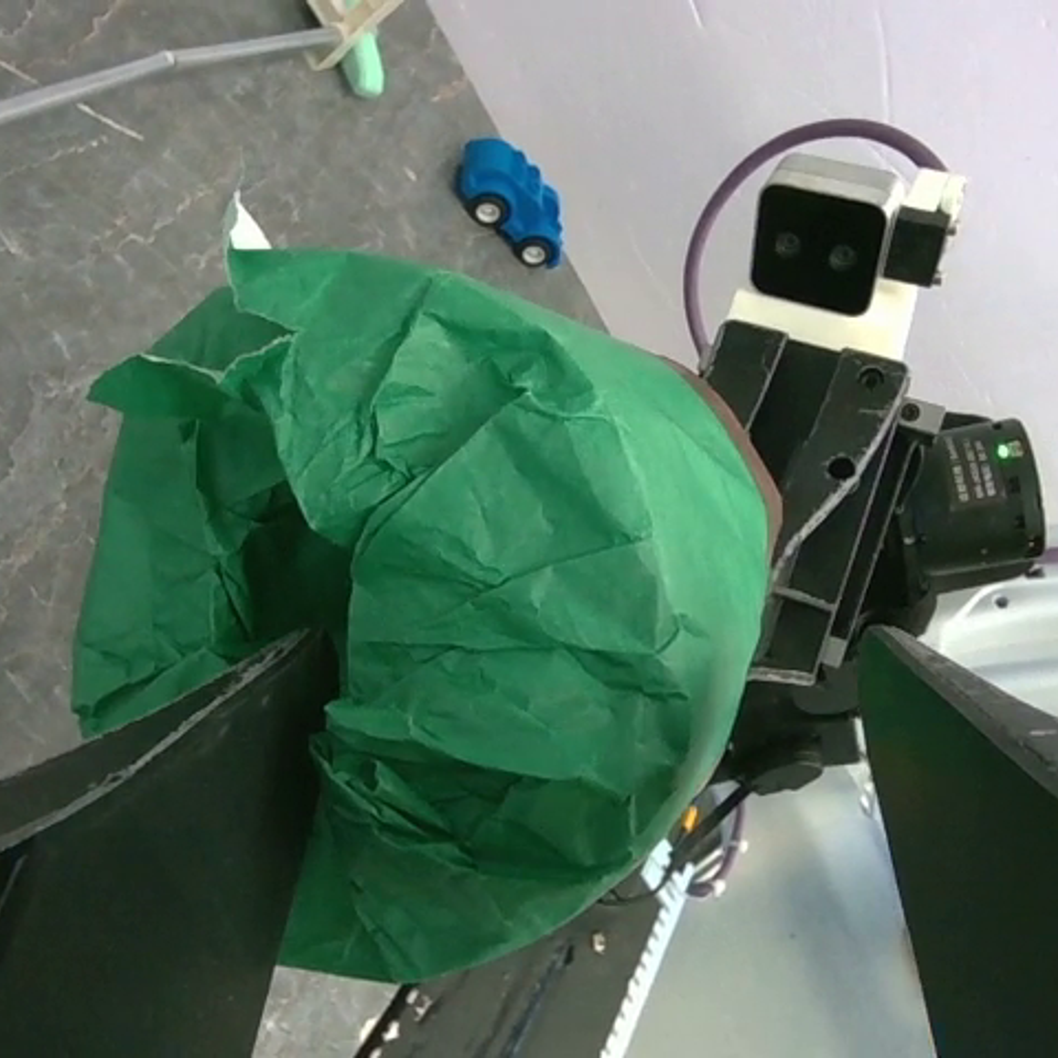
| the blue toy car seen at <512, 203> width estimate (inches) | 2 |
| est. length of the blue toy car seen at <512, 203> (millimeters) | 92 |
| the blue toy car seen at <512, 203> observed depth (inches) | 26 |
